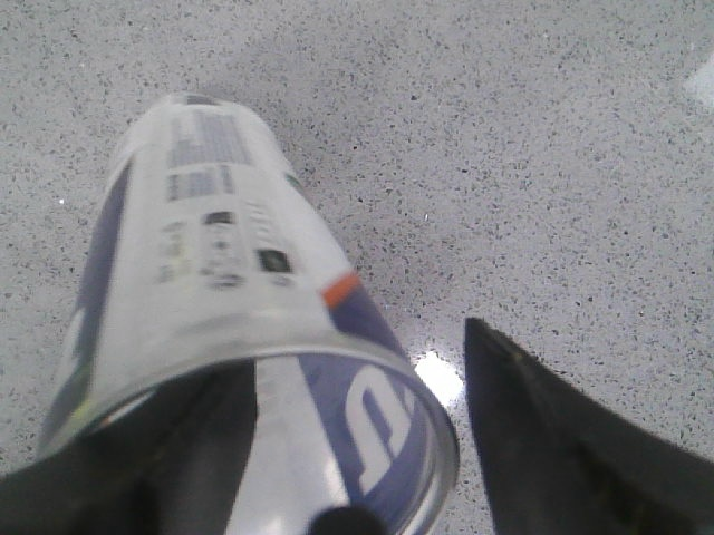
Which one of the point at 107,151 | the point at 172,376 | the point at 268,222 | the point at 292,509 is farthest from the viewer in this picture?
the point at 107,151

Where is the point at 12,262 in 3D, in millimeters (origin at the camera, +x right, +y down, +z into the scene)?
(-166, 8, 268)

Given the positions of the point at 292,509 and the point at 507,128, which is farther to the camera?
the point at 507,128

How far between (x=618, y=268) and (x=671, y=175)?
0.204 ft

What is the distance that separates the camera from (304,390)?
13.0cm

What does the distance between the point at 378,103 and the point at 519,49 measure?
87mm

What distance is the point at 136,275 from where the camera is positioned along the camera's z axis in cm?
12.4

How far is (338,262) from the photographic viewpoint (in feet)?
0.423

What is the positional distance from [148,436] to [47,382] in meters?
0.228

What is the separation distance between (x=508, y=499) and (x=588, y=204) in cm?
23.9

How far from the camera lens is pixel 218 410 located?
88 mm

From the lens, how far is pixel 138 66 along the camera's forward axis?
290 millimetres

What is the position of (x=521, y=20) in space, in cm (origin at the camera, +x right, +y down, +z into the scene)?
(9.3, -12.7, 31.4)

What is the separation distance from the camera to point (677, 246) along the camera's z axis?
30.0cm

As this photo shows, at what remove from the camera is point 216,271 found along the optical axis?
12.0 centimetres

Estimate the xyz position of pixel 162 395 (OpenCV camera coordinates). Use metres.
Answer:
(-0.030, 0.023, 0.084)

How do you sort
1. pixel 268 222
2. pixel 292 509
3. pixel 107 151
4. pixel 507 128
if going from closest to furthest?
pixel 292 509
pixel 268 222
pixel 107 151
pixel 507 128

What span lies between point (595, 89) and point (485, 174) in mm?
82

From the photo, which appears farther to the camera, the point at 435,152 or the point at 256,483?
the point at 435,152

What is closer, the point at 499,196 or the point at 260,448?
the point at 260,448

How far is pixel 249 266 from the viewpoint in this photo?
12.3 cm

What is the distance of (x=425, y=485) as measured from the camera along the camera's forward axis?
122mm
